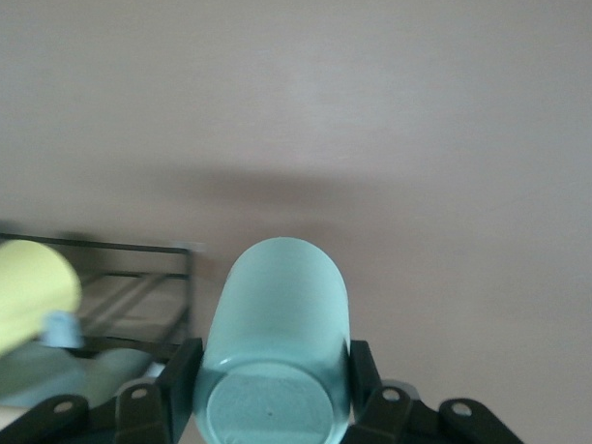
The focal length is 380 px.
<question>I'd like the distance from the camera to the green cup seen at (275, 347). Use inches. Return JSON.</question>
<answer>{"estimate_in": 5.1}</answer>
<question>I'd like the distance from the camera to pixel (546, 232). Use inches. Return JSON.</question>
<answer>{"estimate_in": 14.7}</answer>
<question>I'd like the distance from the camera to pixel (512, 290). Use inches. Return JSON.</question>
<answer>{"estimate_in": 15.3}</answer>
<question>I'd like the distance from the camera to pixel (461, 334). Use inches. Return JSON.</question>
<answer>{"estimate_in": 15.7}</answer>
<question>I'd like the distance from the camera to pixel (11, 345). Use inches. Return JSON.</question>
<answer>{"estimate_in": 10.6}</answer>
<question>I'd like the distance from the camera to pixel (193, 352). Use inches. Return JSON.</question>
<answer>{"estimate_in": 5.7}</answer>
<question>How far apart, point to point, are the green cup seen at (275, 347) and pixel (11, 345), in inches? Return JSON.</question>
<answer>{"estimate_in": 9.7}</answer>
